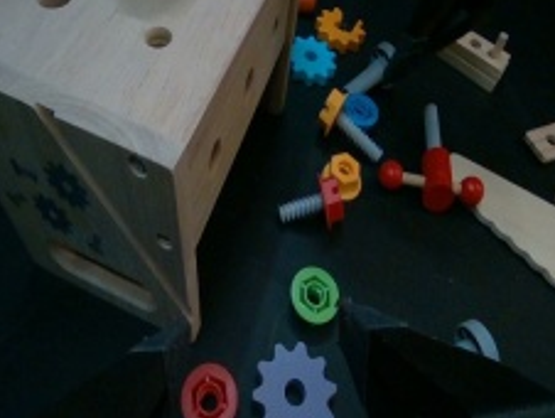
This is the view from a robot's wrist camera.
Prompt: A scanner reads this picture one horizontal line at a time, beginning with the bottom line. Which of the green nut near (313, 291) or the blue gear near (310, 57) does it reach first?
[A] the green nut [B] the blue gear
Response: A

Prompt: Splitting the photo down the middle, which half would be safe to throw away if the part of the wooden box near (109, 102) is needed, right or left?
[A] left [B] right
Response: B

